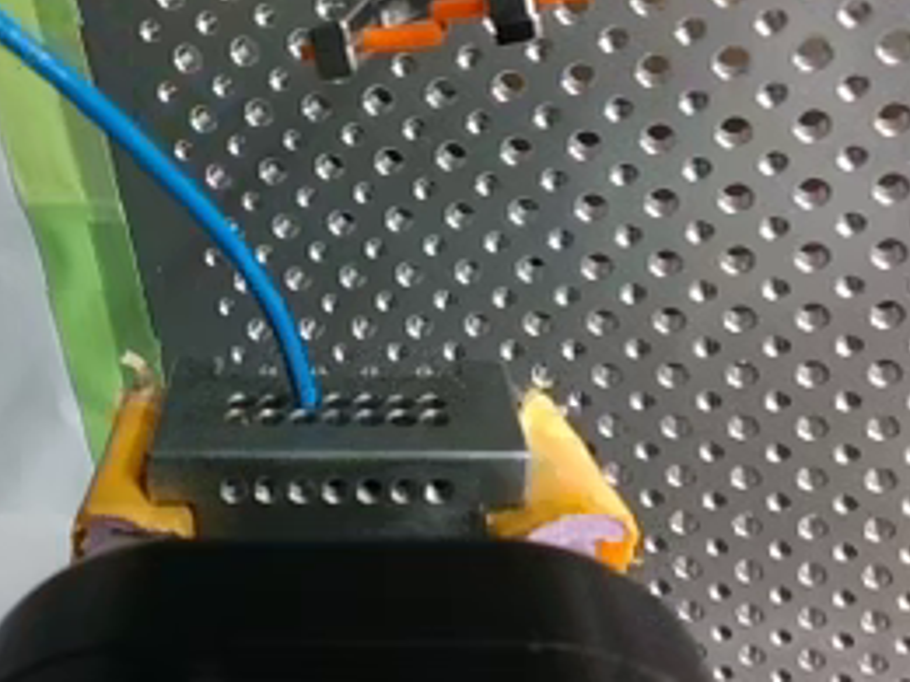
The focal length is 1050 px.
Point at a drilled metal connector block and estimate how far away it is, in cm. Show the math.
Location: (383, 463)
Edge pixels: (152, 448), (526, 453)
Apparent size = √((526 − 152)² + (453 − 448)²) = 374 px
Physical size ≈ 3.9 cm
Distance = focal length × physical size / apparent size = 1050 × 3.9 / 374 = 10.9 cm
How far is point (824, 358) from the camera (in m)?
0.322
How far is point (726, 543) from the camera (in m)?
0.365
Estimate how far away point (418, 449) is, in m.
0.110
